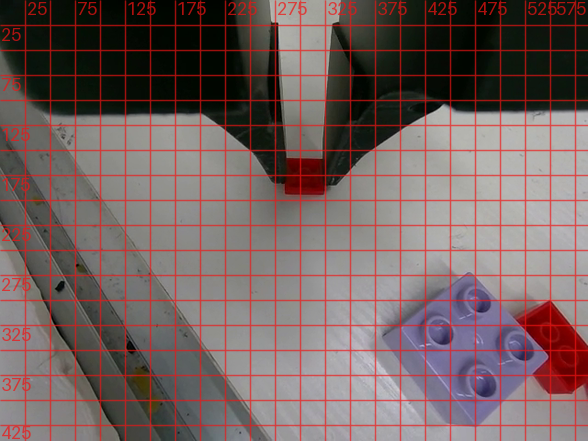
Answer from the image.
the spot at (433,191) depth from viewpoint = 15.0 cm
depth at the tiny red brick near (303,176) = 14.6 cm
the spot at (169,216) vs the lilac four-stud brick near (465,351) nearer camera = the lilac four-stud brick near (465,351)
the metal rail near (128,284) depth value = 14.1 cm
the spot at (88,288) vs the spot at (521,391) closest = the spot at (521,391)
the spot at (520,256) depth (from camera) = 13.8 cm
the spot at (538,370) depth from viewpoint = 11.4 cm
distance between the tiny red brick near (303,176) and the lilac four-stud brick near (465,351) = 8.3 cm
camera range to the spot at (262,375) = 11.6 cm
